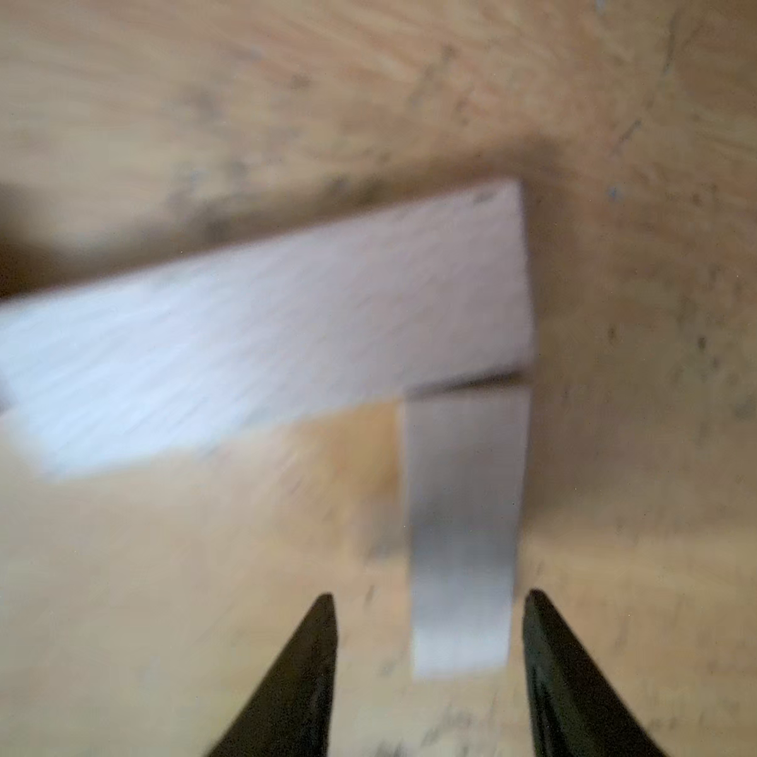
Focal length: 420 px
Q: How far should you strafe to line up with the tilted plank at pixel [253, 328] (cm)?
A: Left: 2.8 centimeters.
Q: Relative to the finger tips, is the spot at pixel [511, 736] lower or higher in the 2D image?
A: Lower.
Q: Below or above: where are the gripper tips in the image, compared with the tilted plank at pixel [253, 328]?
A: Below.
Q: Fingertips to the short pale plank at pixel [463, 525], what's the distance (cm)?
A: Approximately 2.4 centimeters.
